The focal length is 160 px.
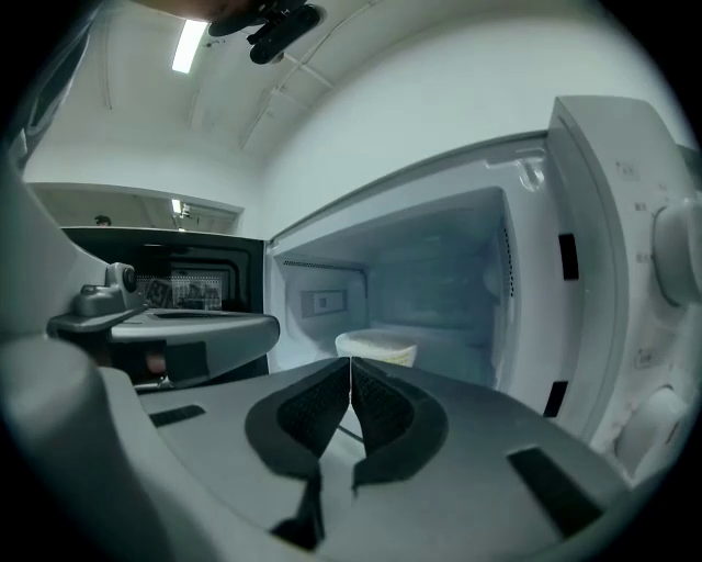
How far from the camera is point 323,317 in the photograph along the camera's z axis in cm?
35.0

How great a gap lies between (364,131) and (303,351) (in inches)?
47.31

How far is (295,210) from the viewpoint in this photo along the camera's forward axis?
4.233 feet

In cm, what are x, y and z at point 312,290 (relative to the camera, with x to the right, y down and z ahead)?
(-8.0, 2.3, 32.6)

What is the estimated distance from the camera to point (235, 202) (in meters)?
1.83

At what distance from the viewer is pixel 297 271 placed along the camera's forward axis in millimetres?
286

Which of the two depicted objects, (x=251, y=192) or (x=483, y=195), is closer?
(x=483, y=195)

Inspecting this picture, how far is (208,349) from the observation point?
0.07 metres

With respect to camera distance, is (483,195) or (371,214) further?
(371,214)

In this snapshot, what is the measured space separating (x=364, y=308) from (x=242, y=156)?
2.87m

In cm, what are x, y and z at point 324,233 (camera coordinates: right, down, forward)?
(-2.8, -4.6, 16.1)

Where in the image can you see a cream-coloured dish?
(376, 347)

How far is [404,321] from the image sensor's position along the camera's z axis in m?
0.38

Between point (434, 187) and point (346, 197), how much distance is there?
7.5 centimetres

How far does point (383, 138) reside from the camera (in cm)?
74.7

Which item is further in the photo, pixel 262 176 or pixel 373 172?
pixel 262 176

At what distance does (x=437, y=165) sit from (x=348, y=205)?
0.08 m

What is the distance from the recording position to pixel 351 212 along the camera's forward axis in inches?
5.37
